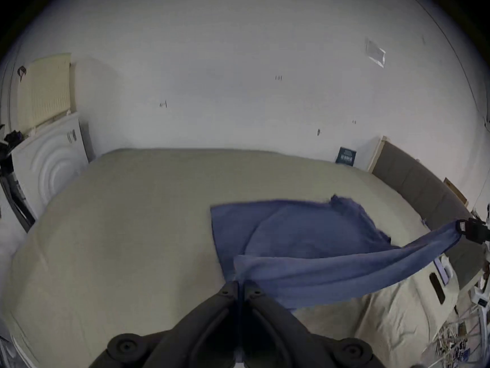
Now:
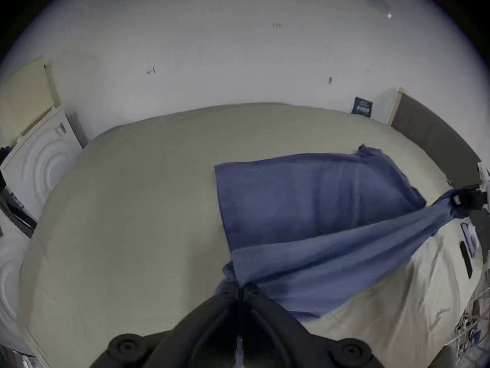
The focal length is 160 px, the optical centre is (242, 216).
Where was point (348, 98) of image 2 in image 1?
[333, 148]
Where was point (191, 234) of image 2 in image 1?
[185, 258]
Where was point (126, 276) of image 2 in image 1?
[128, 283]
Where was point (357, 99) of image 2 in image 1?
[342, 148]
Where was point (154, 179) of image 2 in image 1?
[157, 209]
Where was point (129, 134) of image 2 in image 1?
[135, 160]
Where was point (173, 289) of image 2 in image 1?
[167, 298]
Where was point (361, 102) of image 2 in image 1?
[345, 152]
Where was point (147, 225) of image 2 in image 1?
[149, 246]
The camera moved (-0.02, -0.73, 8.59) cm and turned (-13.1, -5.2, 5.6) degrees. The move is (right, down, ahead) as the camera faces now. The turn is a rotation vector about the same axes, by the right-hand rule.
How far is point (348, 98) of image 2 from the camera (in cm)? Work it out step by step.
Same point in image 1: (333, 148)
Lens distortion: too large to triangulate
Depth by eye ≈ 67.6 cm
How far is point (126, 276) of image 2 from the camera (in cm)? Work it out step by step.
Same point in image 1: (128, 283)
Lens distortion: too large to triangulate
Depth by eye ≈ 21.3 cm
